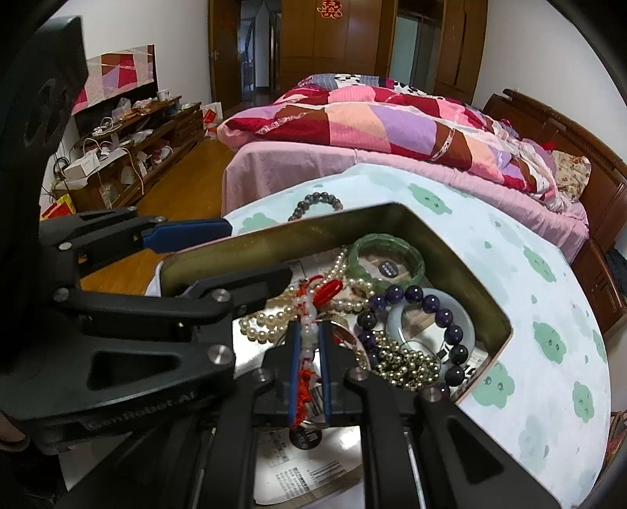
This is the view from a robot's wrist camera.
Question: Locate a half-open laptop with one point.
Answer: This image doesn't seem to have a half-open laptop in it.

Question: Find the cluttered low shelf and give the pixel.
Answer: <128, 148>

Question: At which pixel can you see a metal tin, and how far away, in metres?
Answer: <391, 219>, 0.203 m

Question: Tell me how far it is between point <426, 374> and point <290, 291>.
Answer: approx 0.107 m

